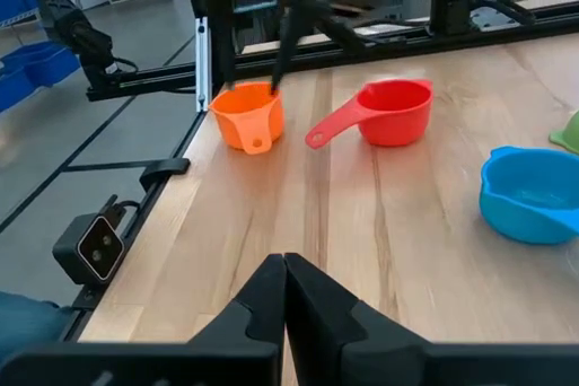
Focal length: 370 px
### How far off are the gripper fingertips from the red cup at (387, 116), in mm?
Roughly 289 mm.

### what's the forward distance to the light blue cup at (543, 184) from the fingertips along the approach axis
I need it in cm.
About 16.3 cm along the axis.

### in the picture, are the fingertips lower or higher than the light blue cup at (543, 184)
The fingertips are lower in the picture.

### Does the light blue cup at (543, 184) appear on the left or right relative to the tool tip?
Should be right.

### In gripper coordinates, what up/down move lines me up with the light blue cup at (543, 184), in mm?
Go 25 mm down.

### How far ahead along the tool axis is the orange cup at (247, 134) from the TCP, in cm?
31.1 cm forward.

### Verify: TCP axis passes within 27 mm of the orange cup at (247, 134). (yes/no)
Yes

